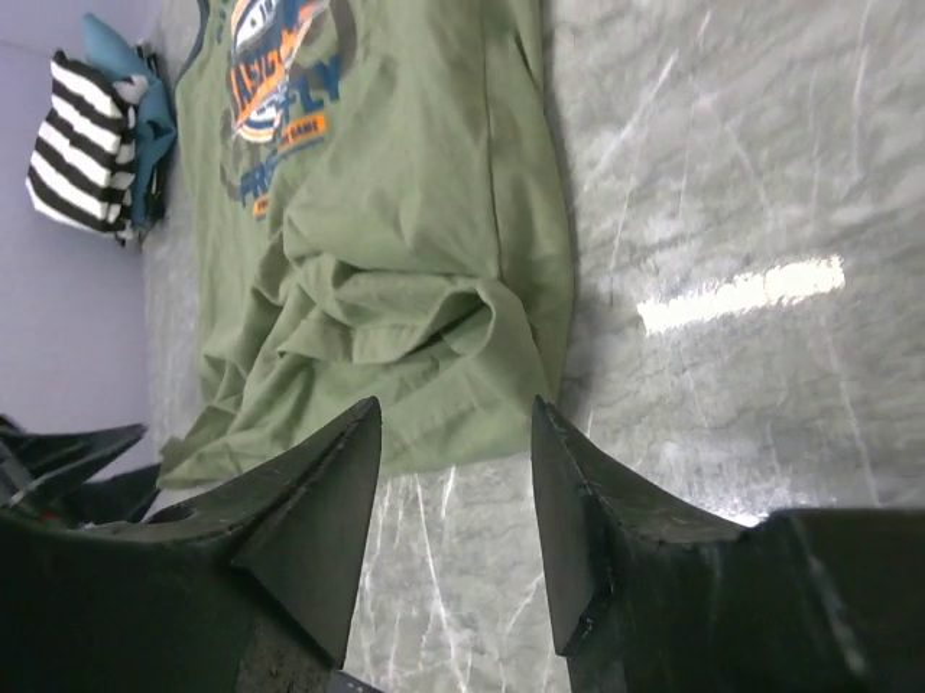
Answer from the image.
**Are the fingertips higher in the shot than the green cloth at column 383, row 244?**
No

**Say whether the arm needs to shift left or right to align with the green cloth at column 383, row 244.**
Left

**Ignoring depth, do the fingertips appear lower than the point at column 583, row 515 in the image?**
No

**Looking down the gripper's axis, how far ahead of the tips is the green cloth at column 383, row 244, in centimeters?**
11.5 centimeters

